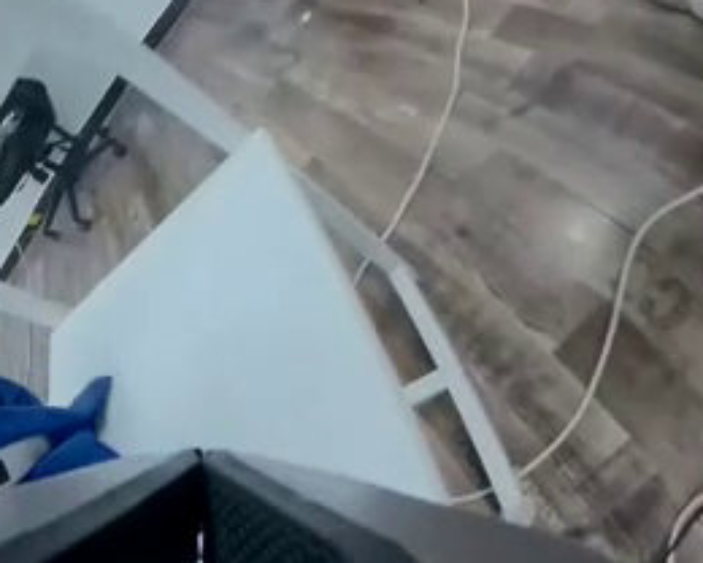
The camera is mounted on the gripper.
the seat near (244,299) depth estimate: 11.3 in.
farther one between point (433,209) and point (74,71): Point (74,71).
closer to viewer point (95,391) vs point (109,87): Point (95,391).
